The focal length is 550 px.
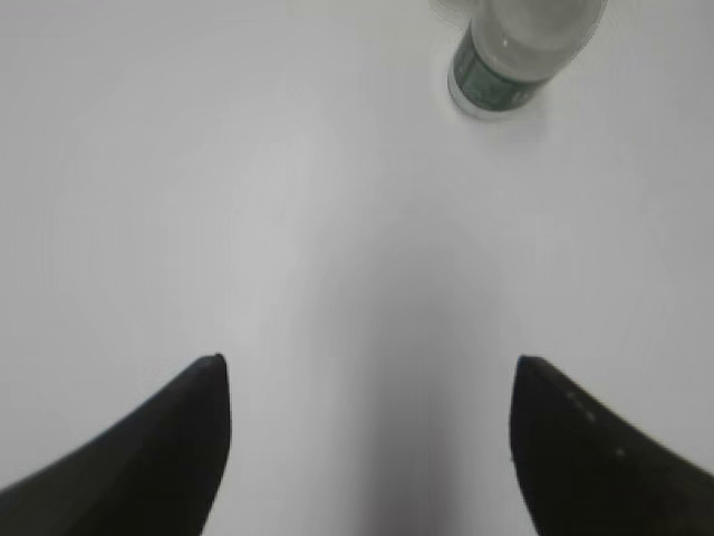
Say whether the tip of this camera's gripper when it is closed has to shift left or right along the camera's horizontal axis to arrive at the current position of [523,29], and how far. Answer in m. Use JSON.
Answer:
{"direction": "right", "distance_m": 0.077}

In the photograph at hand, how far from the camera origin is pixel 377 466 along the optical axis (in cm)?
35.0

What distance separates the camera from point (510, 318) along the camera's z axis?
35.9cm

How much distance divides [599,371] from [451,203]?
144 mm

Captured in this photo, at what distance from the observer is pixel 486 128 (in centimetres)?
36.9

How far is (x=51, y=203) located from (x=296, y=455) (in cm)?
22.7

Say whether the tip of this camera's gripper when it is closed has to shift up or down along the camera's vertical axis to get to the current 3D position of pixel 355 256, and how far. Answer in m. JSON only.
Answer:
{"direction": "up", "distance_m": 0.027}

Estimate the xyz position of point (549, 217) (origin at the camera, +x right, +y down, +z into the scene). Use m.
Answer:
(0.127, -0.021, 0.365)

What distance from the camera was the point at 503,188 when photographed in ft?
1.200

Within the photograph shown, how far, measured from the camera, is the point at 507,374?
14.00 inches

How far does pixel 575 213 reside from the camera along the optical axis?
0.365 meters

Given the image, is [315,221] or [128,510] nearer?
[128,510]

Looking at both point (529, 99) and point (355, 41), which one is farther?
point (355, 41)

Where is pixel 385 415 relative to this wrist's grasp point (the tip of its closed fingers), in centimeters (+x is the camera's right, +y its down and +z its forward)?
(1.6, 7.5, 23.2)

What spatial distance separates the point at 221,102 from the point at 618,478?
0.344 m

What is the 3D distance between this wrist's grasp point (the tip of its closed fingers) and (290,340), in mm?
241

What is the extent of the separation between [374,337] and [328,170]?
115 millimetres

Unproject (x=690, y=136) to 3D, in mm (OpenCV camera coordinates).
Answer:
(222, -75, 370)

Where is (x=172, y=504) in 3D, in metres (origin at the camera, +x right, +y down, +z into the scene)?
(-0.030, 0.041, 0.089)

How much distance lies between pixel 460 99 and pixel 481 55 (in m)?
0.063

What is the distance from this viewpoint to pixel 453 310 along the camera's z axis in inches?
14.12

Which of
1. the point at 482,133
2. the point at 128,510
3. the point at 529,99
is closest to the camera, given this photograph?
the point at 128,510

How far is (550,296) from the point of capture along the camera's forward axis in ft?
1.182

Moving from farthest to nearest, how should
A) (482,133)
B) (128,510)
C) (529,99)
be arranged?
(482,133) → (529,99) → (128,510)

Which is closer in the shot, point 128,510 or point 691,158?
point 128,510

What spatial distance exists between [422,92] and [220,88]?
0.135 meters

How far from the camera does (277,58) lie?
371mm
